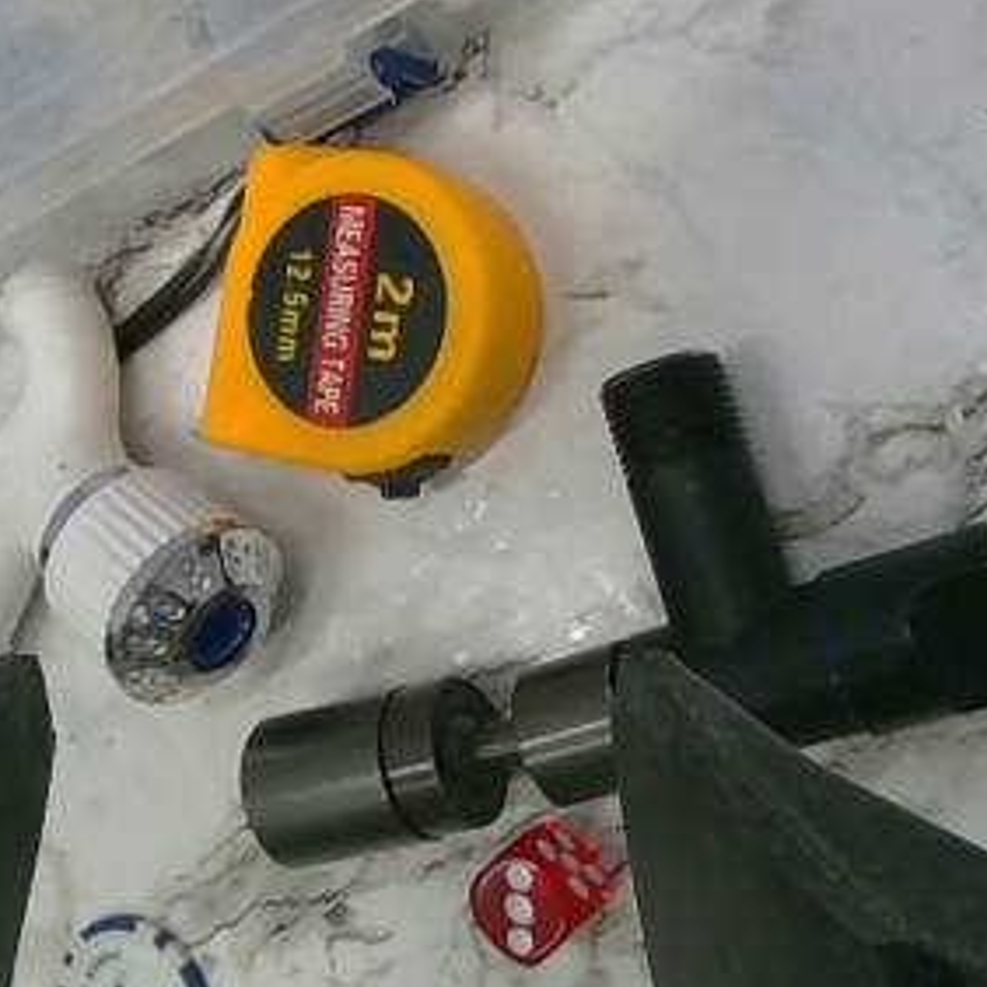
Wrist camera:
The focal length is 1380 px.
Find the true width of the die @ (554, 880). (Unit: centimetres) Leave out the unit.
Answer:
1.8
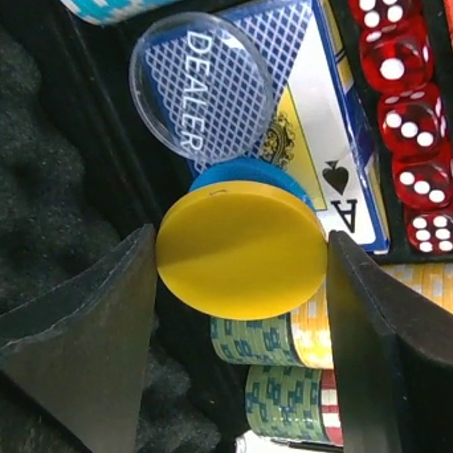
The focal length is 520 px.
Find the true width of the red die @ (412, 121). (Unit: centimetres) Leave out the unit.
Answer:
1.8
